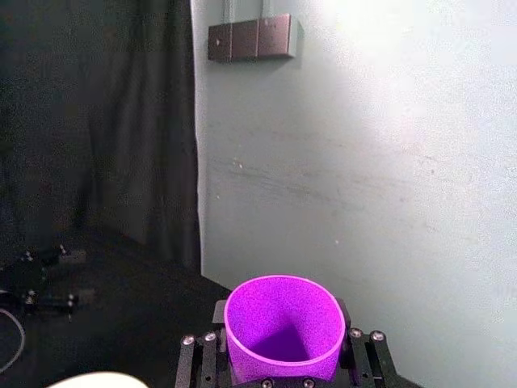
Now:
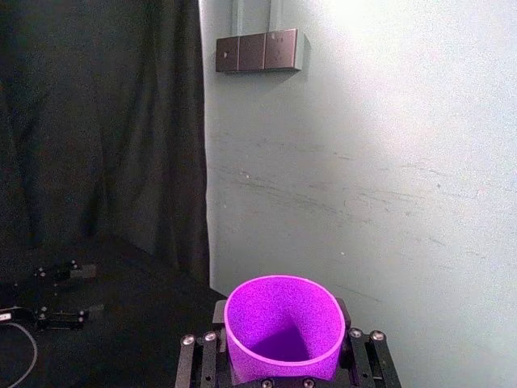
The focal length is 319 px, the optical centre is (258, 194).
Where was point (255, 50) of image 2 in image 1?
[248, 37]
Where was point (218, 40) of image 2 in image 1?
[210, 28]
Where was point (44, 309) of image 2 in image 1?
[31, 293]
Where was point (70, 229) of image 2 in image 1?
[58, 220]
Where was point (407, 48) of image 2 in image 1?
[402, 33]
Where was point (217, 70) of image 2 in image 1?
[210, 59]
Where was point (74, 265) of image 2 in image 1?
[63, 250]
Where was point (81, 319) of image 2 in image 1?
[70, 303]
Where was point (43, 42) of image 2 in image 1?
[27, 24]
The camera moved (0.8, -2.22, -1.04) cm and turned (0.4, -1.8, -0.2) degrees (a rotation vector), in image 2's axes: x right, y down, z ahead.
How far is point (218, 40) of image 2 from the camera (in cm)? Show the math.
In image 1: (210, 28)
Lens distortion: small
Corrected for the turn = (210, 28) rotated by (-0.4, 1.8, 0.2) degrees = (221, 31)
Disparity in y = 31 − 40 = -9 px, too small to triangulate
Depth ≈ 88.8 cm
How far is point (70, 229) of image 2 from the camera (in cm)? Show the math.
In image 1: (58, 220)
Lens distortion: small
Corrected for the turn = (58, 220) rotated by (-0.4, 1.8, 0.2) degrees = (71, 221)
Disparity in y = 221 − 229 = -8 px, too small to triangulate
Depth ≈ 84.7 cm
